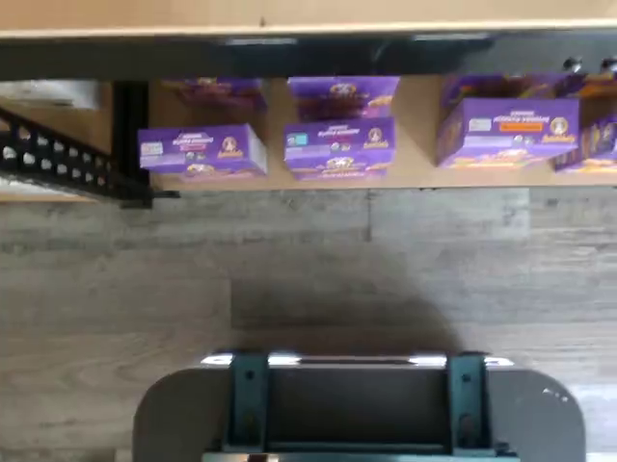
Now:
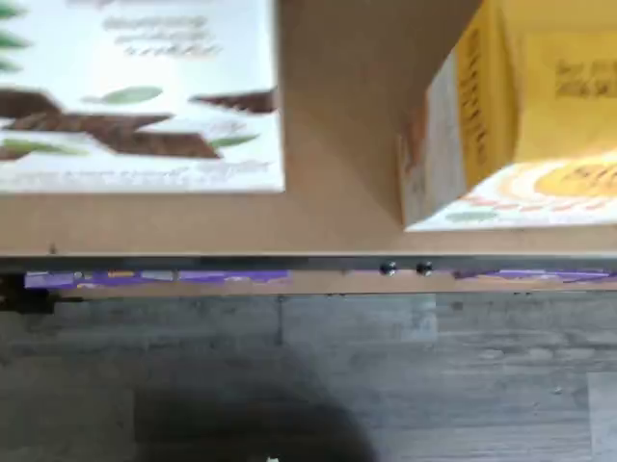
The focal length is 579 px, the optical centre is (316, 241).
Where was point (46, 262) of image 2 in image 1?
[241, 55]
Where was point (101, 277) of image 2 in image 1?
[213, 157]
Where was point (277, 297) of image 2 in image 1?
[367, 194]
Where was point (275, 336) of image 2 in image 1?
[364, 232]
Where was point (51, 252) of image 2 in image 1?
[260, 26]
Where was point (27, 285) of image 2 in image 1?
[142, 163]
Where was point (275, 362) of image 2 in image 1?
[364, 257]
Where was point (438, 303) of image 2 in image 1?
[531, 200]
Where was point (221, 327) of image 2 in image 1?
[311, 223]
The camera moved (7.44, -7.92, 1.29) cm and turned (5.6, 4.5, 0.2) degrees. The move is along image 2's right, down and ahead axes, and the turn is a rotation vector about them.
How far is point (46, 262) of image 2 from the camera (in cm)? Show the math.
Match in image 1: (241, 55)
Lens distortion: small
Corrected for the turn = (241, 55) rotated by (-5.6, -4.5, -0.2) degrees = (196, 114)
Parallax in x = 196 - 46 = 150 px
Pixels from centre = 196 - 316 = -120 px
Depth = (focal length · move right - pixels from centre · move ahead) / parallax = (579 · 7.44 - (-120) · 1.29) / 150 = (4307.76 - (-154.8)) / 150 = 4462.56 / 150 = 29.8 cm
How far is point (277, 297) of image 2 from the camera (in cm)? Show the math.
Match in image 1: (367, 194)
Lens distortion: small
Corrected for the turn = (367, 194) rotated by (-5.6, -4.5, -0.2) degrees = (321, 251)
Parallax in y = 251 - 297 = -46 px
Pixels from centre = 251 - 241 = 10 px
Depth = (focal length · move down - pixels from centre · move ahead) / parallax = (579 · (-7.92) - 10 · 1.29) / (-46) = (-4585.68 - 12.9) / (-46) = -4598.58 / (-46) = 100.0 cm
